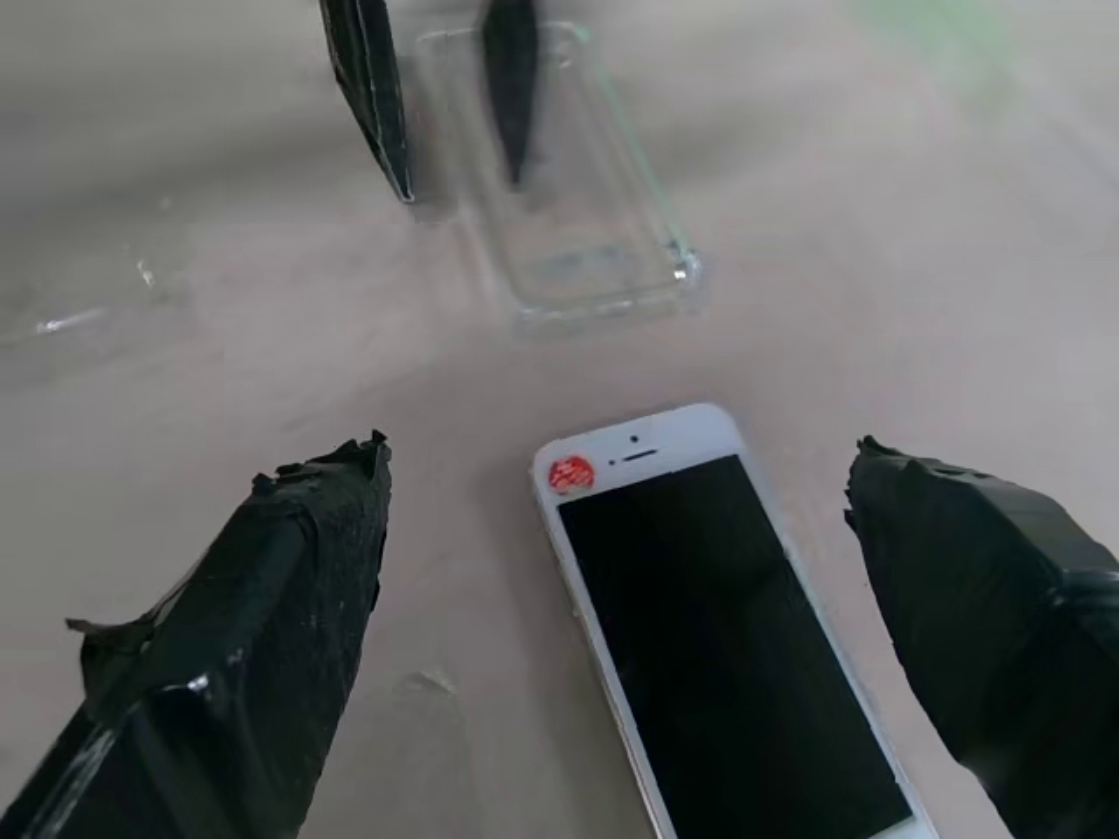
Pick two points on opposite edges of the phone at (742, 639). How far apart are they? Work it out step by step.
Physical size ~ 5.3 cm
Opposite edges: (611, 702), (815, 605)
Size in the image = sqrt((815 - 611)**2 + (702 - 605)**2) = 226 px
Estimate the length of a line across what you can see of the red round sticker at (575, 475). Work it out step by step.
Physical size ~ 1.1 cm
Opposite edges: (549, 475), (593, 475)
Size in the image = 593 - 549 = 44 px
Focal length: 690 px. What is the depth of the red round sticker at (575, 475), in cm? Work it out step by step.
Depth = focal length * physical size / size in the image = 690 * 1.1 / 44 = 17.3 cm
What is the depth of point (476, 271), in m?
0.20
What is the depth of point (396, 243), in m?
0.20
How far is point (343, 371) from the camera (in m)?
0.18
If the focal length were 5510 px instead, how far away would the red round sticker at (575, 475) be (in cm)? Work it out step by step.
Depth = focal length * physical size / size in the image = 5510 * 1.1 / 44 = 137.8 cm
